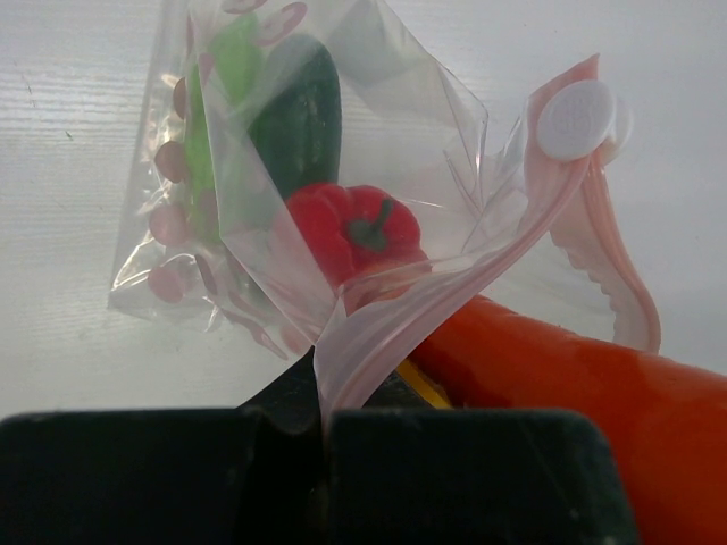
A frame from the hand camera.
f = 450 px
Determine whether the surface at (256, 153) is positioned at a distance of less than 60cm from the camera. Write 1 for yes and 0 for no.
1
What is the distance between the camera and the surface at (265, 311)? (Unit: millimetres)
Its depth is about 320mm.
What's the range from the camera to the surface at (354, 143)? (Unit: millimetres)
311mm from the camera.
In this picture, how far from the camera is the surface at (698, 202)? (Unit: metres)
0.412m or so.
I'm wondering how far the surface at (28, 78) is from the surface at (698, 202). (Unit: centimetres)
approx 53.0cm
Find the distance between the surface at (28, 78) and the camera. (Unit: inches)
Its depth is about 9.9in.
